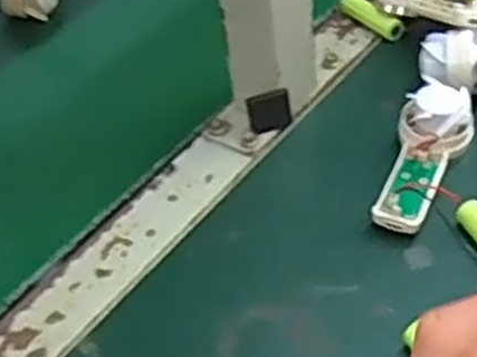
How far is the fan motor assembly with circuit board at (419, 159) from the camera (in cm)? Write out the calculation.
Endpoints: (448, 85), (404, 234)
Physical size ≈ 8.3 cm
Size in pixels = sqrt((448 - 404)^2 + (234 - 85)^2) = 155 px
Focal length ≈ 860 px
Distance = focal length * physical size / size in pixels = 860 * 8.3 / 155 = 46.1 cm
